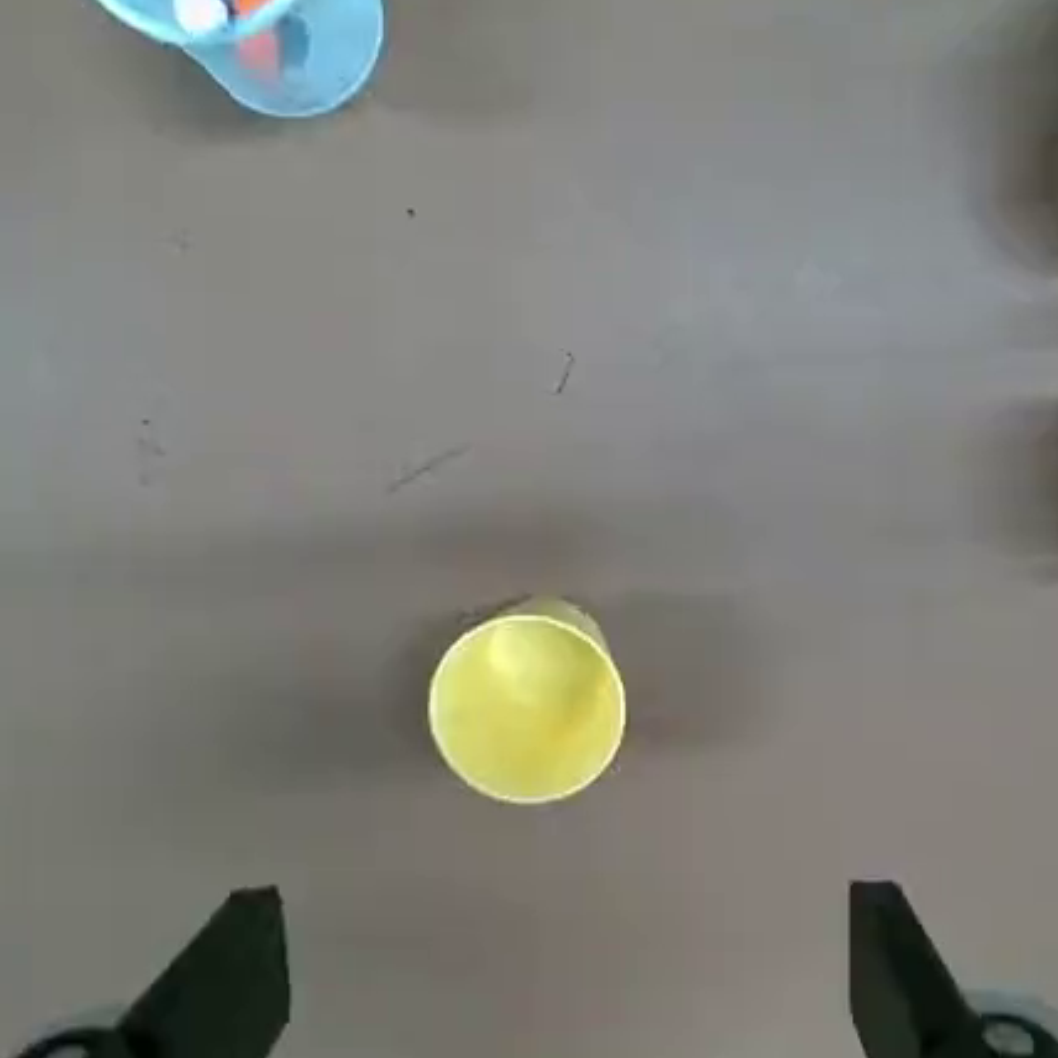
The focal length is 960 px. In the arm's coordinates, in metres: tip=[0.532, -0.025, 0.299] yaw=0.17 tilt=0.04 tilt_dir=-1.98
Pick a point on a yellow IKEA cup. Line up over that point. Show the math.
Yellow IKEA cup: pixel (530, 690)
Going straight down, the gripper lands at: (624, 579)
Offset right in the image ≈ -0.041 m
Offset up in the image ≈ -0.042 m
Image right, in the arm's axes = (cos(yaw), sin(yaw)) = (cos(0.17), sin(0.17)) = (0.986, 0.169)
Image up, in the arm's axes = (-sin(yaw), cos(yaw)) = (-0.169, 0.986)
Move = offset right × image right + offset up × image up = -0.041 × (0.986, 0.169) + (-0.042) × (-0.169, 0.986) = (-0.033, -0.048) m
New position = tip + move = (0.532, -0.025) + (-0.033, -0.048) = (0.499, -0.073) m
Distance to move = √((-0.033)² + (-0.048)²) = 0.058 m
Lined up to begin with (within 0.02 m)? 0.058 ≥ 0.02, so no
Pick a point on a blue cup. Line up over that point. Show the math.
Blue cup: pixel (325, 11)
Going straight down, the gripper lands at: (624, 579)
Offset right in the image ≈ -0.106 m
Offset up in the image ≈ 0.225 m
Image right, in the arm's axes = (cos(yaw), sin(yaw)) = (cos(0.17), sin(0.17)) = (0.986, 0.169)
Image up, in the arm's axes = (-sin(yaw), cos(yaw)) = (-0.169, 0.986)
Move = offset right × image right + offset up × image up = -0.106 × (0.986, 0.169) + 0.225 × (-0.169, 0.986) = (-0.143, 0.204) m
New position = tip + move = (0.532, -0.025) + (-0.143, 0.204) = (0.389, 0.179) m
Distance to move = √((-0.143)² + 0.204²) = 0.249 m
Lined up to begin with (within 0.02 m)? 0.249 ≥ 0.02, so no
